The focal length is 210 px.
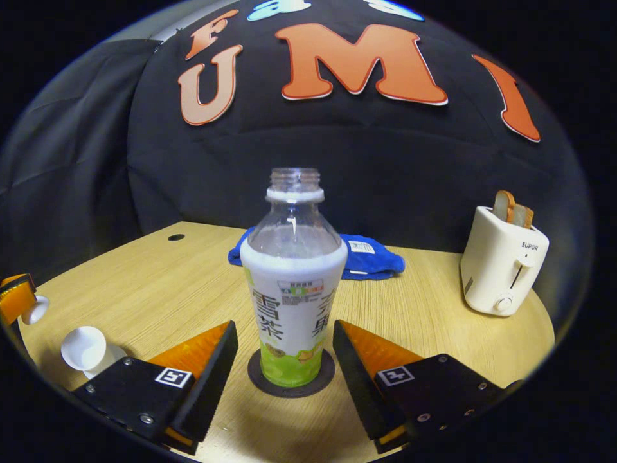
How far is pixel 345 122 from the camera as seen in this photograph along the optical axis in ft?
1.581

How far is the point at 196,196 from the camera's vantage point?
0.617m

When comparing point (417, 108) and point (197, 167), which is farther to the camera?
point (197, 167)

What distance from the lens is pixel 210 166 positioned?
57.7 centimetres

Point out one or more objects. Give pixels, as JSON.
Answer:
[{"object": "dark round coaster", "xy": [319, 383]}, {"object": "white toaster", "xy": [501, 263]}, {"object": "open white teacup", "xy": [85, 349]}, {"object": "lid", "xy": [35, 310]}, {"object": "wooden table", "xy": [435, 308]}, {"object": "water bottle", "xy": [292, 283]}]

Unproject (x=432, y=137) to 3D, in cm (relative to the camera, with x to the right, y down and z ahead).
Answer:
(33.6, -27.8, 41.7)

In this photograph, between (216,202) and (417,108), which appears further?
(216,202)

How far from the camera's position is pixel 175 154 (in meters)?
0.547

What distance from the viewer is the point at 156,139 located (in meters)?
0.516

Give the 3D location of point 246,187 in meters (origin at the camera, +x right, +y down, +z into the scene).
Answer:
(-0.187, -0.155, 0.598)

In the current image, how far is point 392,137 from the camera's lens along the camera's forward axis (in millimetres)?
458

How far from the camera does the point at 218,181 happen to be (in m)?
0.596

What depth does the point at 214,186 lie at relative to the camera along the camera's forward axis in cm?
60.4

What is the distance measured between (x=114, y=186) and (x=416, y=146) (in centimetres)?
108.6

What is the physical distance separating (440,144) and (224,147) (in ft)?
2.057

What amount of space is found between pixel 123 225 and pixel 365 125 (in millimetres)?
1001

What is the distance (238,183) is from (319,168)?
9.90 inches
